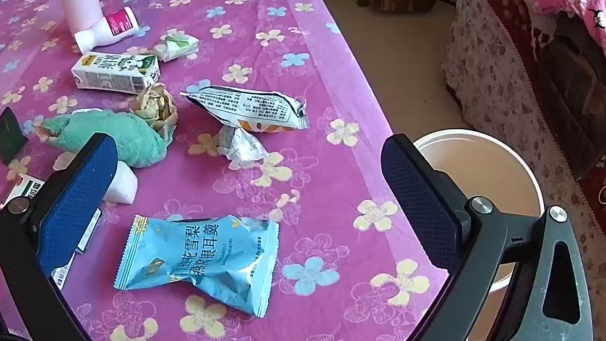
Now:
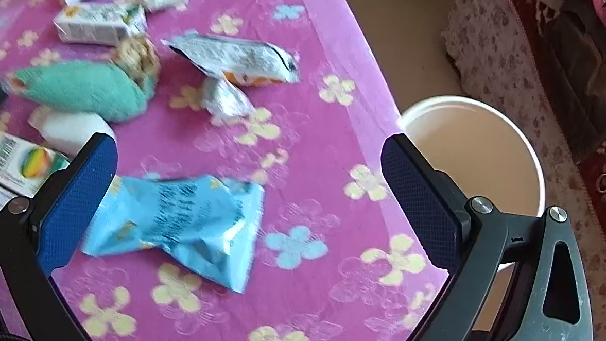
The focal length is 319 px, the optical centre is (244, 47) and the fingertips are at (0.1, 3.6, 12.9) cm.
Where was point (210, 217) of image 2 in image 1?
[232, 252]
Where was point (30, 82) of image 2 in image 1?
[59, 132]
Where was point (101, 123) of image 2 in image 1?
[126, 170]
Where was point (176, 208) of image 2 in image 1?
[201, 246]
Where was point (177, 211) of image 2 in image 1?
[202, 249]
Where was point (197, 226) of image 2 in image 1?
[221, 260]
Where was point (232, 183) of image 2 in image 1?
[250, 221]
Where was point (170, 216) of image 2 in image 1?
[195, 253]
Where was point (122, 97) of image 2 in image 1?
[145, 145]
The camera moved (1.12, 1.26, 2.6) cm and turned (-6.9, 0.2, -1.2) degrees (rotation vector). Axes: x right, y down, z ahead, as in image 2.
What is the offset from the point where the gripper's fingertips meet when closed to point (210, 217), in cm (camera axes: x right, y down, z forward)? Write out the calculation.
Match in image 1: (232, 252)
Lens distortion: too large to triangulate
Estimated depth ≈ 19.9 cm
Right of the camera ≈ -2.4 cm
Down from the camera ≈ 11.8 cm
Offset = (right, down, depth) - fingertips = (-2.4, 11.8, 19.9) - (0.1, 3.6, 12.9) = (-2.5, 8.2, 7.0) cm
Is that point where the fingertips would close? no
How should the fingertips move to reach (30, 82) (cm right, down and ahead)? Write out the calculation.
Match in image 1: (59, 132)
Lens distortion: too large to triangulate
Estimated depth ≈ 21.5 cm
Right of the camera ≈ -17.5 cm
Down from the camera ≈ 2.8 cm
Offset = (right, down, depth) - fingertips = (-17.5, 2.8, 21.5) - (0.1, 3.6, 12.9) = (-17.6, -0.8, 8.6) cm
Is that point where the fingertips would close? no
